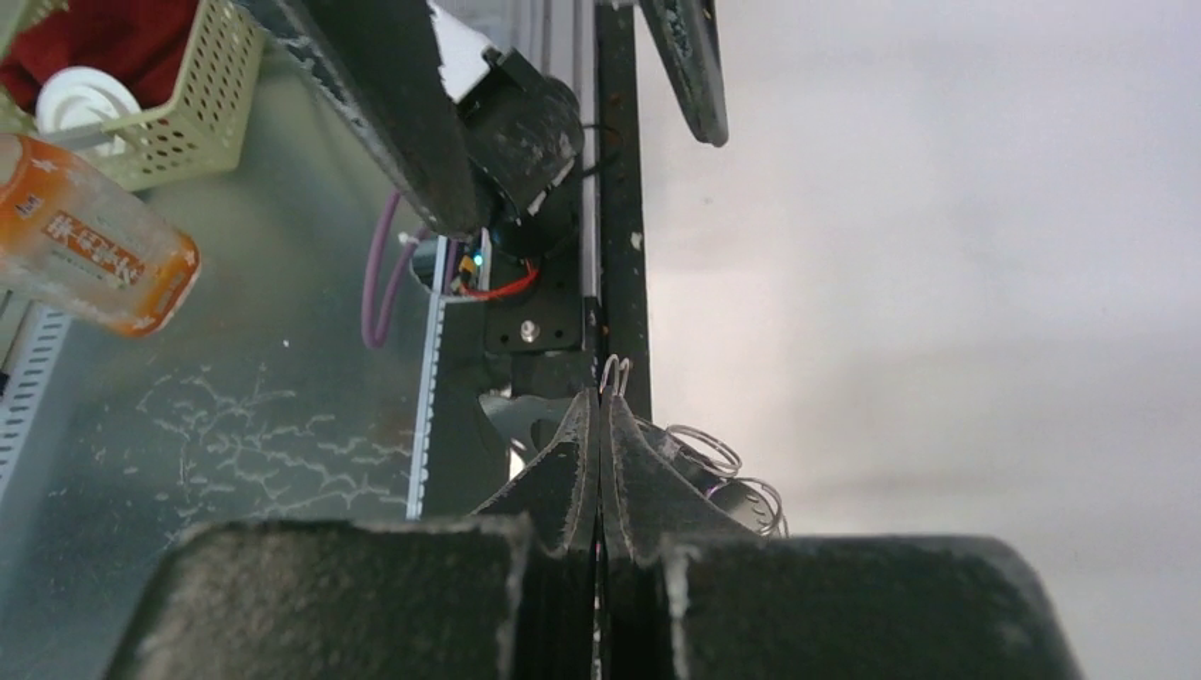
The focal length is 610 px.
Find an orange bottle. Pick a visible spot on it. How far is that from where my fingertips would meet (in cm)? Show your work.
Where the fingertips would meet: pixel (599, 409), depth ≈ 14.9 cm
Orange bottle: pixel (98, 258), depth ≈ 43.2 cm
Forward = object depth − fingertip depth = 43.2 − 14.9 = 28.3 cm
Right of the fingertips ≈ -36.1 cm
Down from the fingertips ≈ -7.5 cm
Distance = √(forward² + right² + down²) = √(28.3² + (-36.1)² + (-7.5)²) = 46.5 cm
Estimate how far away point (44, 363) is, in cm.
50.8
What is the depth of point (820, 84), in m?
0.497
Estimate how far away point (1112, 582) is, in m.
0.326
